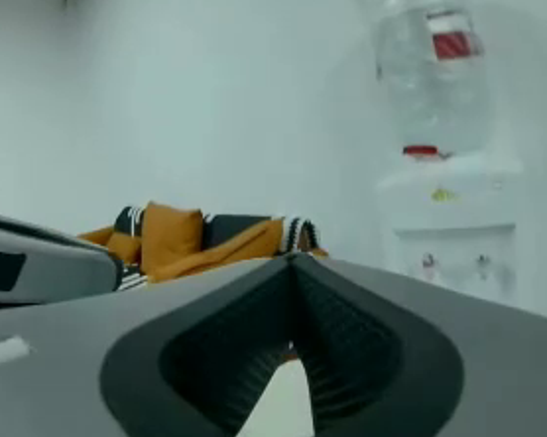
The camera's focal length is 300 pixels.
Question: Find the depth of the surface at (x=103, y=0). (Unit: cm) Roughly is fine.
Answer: The depth is 184 centimeters.

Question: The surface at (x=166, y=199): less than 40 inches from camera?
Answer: Nope.

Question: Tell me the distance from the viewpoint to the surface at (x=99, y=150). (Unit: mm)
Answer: I'd estimate 2372 millimeters.

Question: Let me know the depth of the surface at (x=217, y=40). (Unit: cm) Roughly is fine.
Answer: Close to 123 centimeters.

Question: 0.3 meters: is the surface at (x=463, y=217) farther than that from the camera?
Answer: Yep.

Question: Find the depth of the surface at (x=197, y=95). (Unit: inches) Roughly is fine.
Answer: 56 inches or so.

